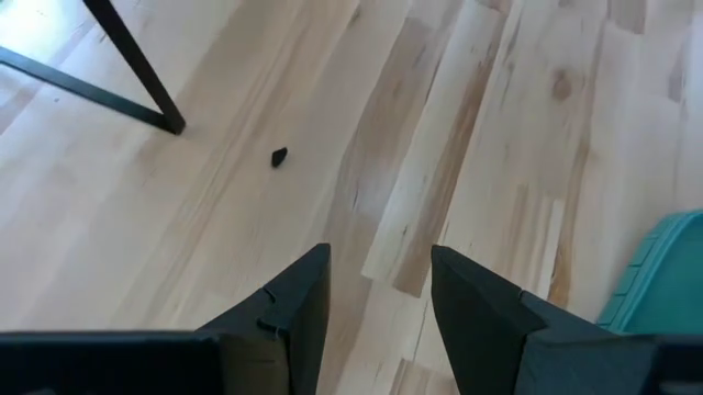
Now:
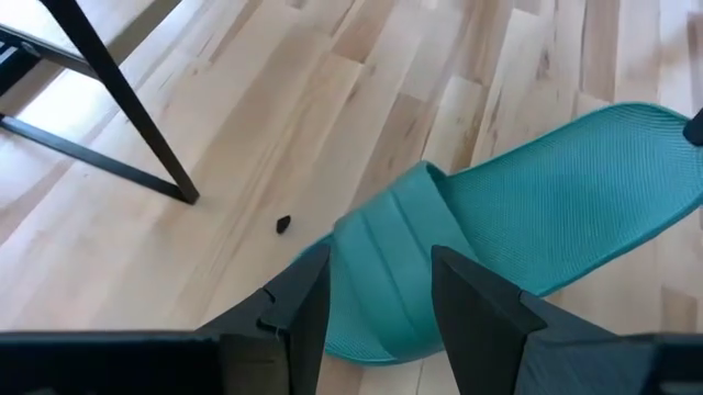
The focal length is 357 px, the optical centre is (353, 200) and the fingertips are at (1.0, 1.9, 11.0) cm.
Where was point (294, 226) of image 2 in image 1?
[291, 160]
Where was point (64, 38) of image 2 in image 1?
out of view
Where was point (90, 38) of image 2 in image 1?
out of view
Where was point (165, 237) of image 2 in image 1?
[148, 169]
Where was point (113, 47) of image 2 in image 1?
out of view
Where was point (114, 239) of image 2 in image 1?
[92, 170]
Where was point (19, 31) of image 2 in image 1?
out of view
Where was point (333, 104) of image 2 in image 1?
[335, 25]
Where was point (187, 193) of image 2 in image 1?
[172, 122]
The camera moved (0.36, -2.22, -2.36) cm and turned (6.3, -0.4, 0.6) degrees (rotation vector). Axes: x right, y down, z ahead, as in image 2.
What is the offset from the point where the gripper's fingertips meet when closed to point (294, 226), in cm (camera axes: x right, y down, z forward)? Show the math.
In image 1: (291, 160)
Lens distortion: small
Without the rotation = (291, 160) rotated by (-6.3, 0.4, -0.6) degrees = (294, 200)
Parallax in y = 200 - 226 = -26 px
Pixels from centre = 200 - 200 = 0 px
Depth = (focal length × move down - pixels from centre × move ahead) / parallax = (357 × (-2.22) - 0 × (-2.36)) / (-26) = (-792.54 - 0) / (-26) = -792.54 / (-26) = 30.5 cm
Right of the camera = (x - centre x) × depth / focal length = (294 - 353) × 30.5 / 357 = -5.0 cm
Down from the camera = (y - centre y) × depth / focal length = (226 - 200) × 30.5 / 357 = 2.2 cm
From the fingertips = (right, down, depth) - fingertips = (-5.0, 2.2, 30.5) - (1.0, 1.9, 11.0) = (-6.0, 0.3, 19.5) cm
Between the fingers? no
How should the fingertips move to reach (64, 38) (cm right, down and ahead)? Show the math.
In image 1: out of view, so can't triangulate
Depth by eye ≈ 15.9 cm
Right of the camera ≈ -13.1 cm
Down from the camera ≈ -7.3 cm
From the fingertips = (right, down, depth) - fingertips = (-13.1, -7.3, 15.9) - (1.0, 1.9, 11.0) = (-14.1, -9.2, 4.9) cm
Between the fingers? no
